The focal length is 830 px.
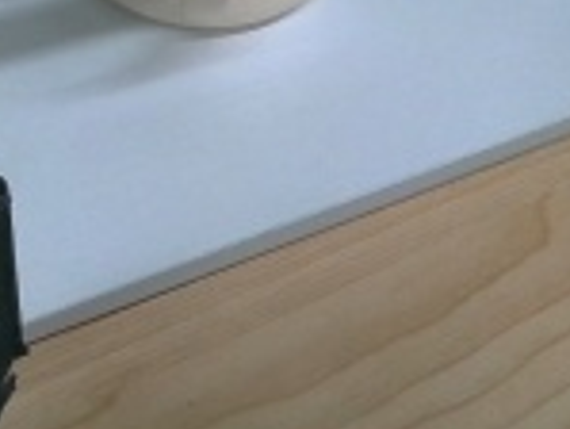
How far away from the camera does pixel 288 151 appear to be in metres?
0.222

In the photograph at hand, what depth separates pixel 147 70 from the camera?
23.1 centimetres

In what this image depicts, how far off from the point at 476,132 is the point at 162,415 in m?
0.116

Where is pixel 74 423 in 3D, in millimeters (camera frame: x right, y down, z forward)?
(-47, 47, 186)

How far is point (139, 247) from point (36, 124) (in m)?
0.047

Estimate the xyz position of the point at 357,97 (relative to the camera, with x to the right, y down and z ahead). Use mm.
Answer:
(20, -33, 237)

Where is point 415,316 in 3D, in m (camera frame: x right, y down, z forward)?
(0.033, 0.026, 0.216)

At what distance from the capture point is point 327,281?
0.218 m

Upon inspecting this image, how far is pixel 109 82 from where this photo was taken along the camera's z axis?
226 mm

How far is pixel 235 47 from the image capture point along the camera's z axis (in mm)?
242

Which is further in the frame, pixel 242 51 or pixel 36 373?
pixel 242 51

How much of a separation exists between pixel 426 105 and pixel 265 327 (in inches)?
3.17

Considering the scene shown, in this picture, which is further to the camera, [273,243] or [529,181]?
[529,181]

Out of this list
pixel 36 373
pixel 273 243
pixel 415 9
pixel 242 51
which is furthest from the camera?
pixel 415 9

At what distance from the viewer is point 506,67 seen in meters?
0.254

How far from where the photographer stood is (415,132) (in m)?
0.232

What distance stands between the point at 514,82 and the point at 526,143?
20 mm

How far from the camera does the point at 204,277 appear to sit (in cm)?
21.3

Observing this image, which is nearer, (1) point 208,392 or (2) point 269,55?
(1) point 208,392

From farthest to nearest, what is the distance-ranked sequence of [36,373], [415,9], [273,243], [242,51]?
[415,9]
[242,51]
[273,243]
[36,373]

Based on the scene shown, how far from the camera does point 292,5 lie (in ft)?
0.812

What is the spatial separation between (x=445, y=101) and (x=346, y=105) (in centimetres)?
3.0

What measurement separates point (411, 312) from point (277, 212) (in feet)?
0.142
